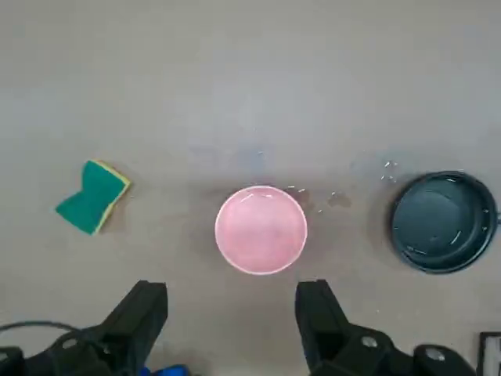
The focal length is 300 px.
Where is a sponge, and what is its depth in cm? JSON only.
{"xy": [92, 197], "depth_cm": 48.2}
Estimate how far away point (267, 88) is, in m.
0.46
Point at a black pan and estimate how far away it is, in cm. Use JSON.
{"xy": [444, 222], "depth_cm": 48.9}
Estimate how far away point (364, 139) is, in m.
0.47
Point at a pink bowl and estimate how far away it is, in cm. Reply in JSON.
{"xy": [260, 229], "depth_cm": 48.6}
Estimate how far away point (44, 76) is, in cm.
46.5
